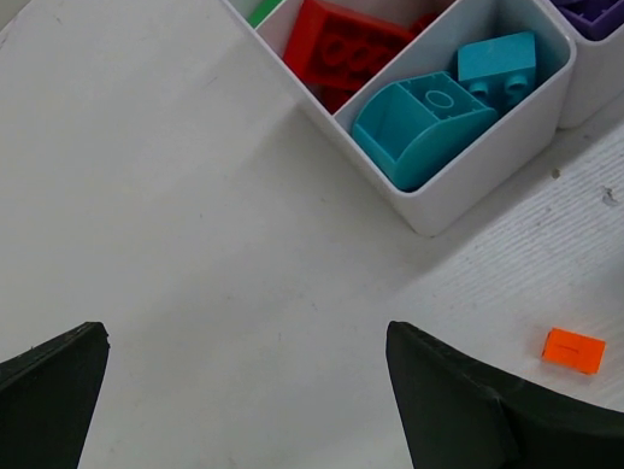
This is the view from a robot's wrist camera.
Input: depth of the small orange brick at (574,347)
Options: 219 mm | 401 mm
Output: 219 mm
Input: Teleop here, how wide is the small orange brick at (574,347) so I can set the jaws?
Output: 16 mm.
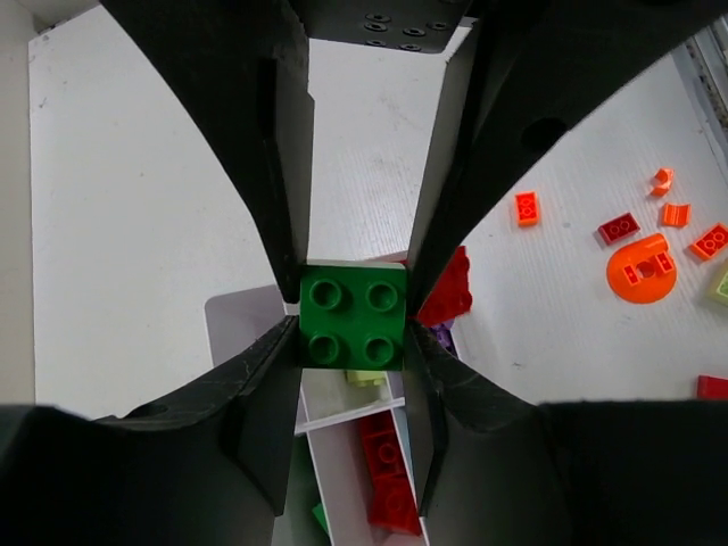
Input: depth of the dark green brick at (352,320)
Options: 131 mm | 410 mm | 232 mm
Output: 131 mm
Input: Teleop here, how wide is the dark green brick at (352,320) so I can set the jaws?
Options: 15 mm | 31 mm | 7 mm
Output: 31 mm
